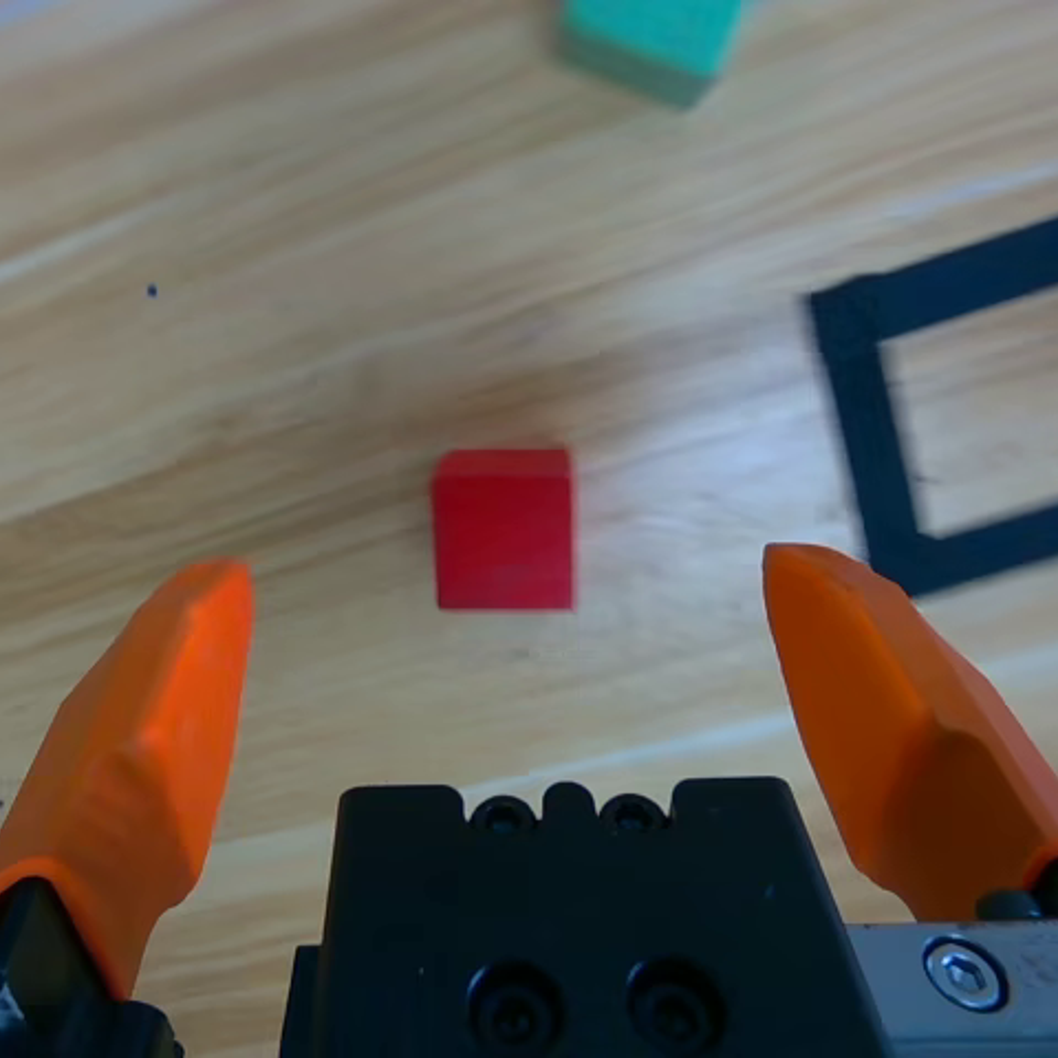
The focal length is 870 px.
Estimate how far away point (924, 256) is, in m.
0.247
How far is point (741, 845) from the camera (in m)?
0.072
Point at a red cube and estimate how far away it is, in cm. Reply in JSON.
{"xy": [503, 527], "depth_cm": 23.3}
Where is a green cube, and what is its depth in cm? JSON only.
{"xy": [646, 34], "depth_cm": 20.3}
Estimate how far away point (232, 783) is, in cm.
32.0
